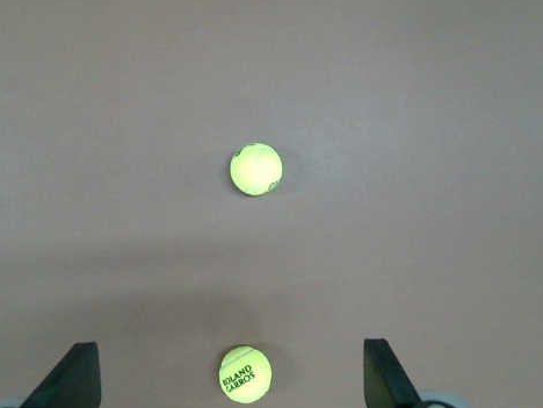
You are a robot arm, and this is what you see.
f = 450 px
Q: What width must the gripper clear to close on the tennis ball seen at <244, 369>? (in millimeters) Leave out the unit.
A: 64
